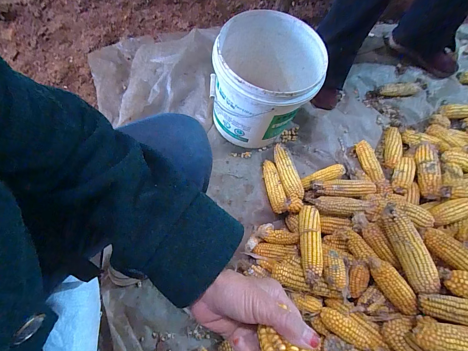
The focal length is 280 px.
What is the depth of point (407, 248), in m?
0.541
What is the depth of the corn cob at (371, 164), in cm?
79.1
